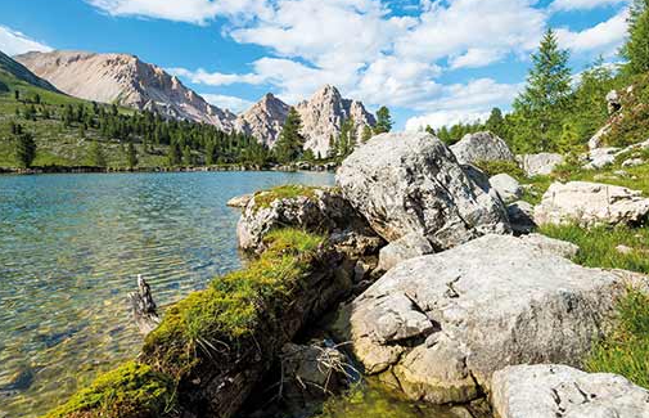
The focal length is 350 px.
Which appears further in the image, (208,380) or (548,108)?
(548,108)

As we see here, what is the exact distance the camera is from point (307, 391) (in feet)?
21.9

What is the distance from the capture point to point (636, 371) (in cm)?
557

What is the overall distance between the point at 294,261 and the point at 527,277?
5082mm

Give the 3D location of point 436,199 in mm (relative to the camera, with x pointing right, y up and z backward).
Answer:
(4249, 363, -13634)

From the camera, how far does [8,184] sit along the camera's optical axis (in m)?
57.0

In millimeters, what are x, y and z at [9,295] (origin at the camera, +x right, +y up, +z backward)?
(-10228, -2785, -11174)

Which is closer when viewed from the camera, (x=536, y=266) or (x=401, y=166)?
(x=536, y=266)

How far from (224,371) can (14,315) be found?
843 cm

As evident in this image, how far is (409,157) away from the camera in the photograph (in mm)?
13969

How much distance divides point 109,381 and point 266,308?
3057mm

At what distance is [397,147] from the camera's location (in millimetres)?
14533

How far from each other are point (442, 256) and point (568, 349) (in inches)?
137

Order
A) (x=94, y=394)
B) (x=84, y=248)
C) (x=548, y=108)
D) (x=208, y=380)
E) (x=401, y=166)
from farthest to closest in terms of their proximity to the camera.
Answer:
(x=548, y=108), (x=84, y=248), (x=401, y=166), (x=208, y=380), (x=94, y=394)

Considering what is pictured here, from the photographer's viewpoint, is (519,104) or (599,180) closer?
(599,180)

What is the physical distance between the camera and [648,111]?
96.2 feet

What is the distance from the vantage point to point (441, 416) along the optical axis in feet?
20.6

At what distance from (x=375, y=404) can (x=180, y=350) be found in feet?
11.8

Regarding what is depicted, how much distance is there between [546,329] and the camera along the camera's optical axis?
666 centimetres

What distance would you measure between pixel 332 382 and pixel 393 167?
910 centimetres

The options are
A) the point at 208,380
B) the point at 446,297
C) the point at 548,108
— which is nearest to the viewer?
the point at 208,380

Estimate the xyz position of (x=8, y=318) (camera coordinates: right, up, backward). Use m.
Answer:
(-8.83, -3.04, -9.63)

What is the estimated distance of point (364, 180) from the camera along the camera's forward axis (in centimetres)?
1506
